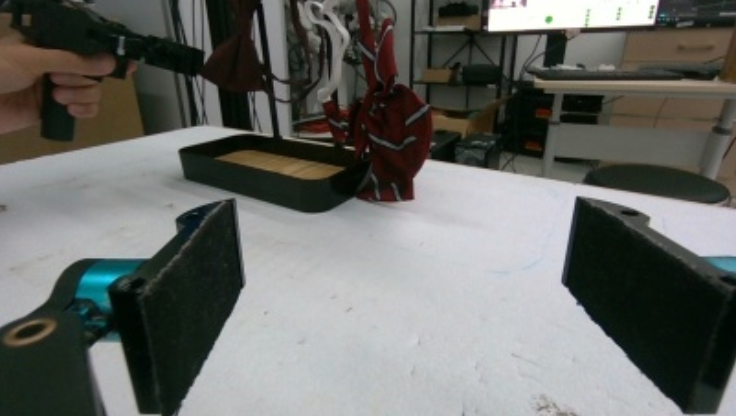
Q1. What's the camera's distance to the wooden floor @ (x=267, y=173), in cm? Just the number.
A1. 34

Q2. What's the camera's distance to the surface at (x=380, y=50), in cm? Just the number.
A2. 29

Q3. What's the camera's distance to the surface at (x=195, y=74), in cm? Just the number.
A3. 33

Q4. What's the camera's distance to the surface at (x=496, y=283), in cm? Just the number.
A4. 24

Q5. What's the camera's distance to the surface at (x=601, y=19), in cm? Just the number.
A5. 145

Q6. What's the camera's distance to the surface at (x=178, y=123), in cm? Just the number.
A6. 206

